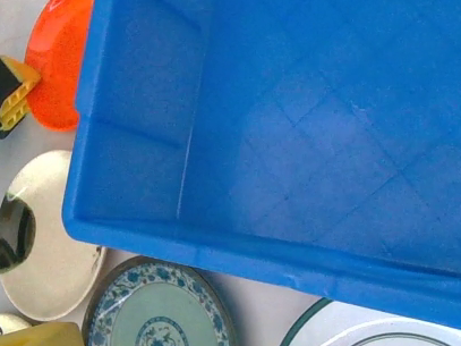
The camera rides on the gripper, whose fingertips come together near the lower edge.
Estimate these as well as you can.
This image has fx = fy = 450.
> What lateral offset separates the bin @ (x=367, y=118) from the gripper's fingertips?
right by 5.7 cm
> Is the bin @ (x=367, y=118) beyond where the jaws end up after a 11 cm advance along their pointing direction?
yes
